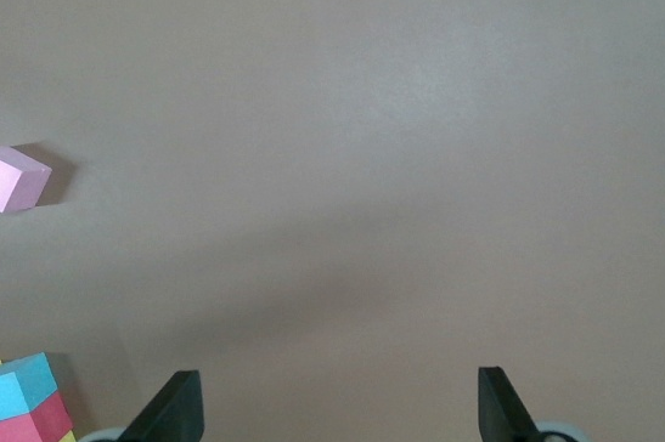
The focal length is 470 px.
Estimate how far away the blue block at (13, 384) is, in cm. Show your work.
True size: about 7.3 cm
Endpoints: (6, 362), (22, 413)
Size in pixels = sqrt((22 - 6)^2 + (413 - 362)^2) = 53 px
Depth = focal length * true size / size in pixels = 470 * 7.3 / 53 = 64.7 cm
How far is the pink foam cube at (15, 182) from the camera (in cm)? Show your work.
True size: about 8.0 cm
Endpoints: (15, 149), (15, 210)
Size in pixels = 210 - 149 = 61 px
Depth = focal length * true size / size in pixels = 470 * 8.0 / 61 = 61.6 cm
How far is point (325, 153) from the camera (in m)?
0.631
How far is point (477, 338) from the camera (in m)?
0.666
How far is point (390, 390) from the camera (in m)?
0.673
